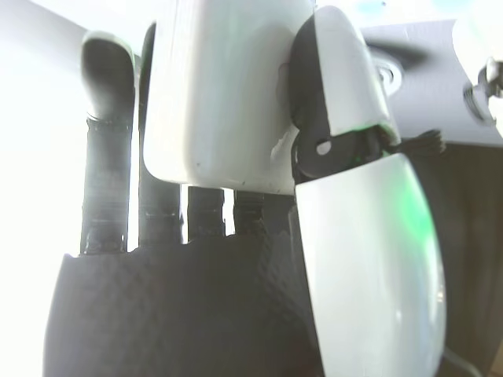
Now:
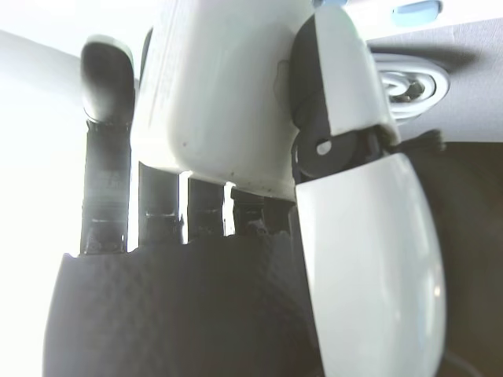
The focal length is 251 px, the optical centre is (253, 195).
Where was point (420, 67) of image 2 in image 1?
[380, 61]
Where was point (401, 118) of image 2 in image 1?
hidden
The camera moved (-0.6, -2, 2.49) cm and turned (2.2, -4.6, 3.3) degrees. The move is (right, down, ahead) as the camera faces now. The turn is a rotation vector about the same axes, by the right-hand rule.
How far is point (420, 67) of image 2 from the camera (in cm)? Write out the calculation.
In image 1: (380, 61)
Lens distortion: too large to triangulate
Depth by eye ≈ 17.9 cm
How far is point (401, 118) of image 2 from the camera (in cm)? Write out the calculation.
In image 1: hidden, so can't triangulate
Depth by eye ≈ 23.0 cm
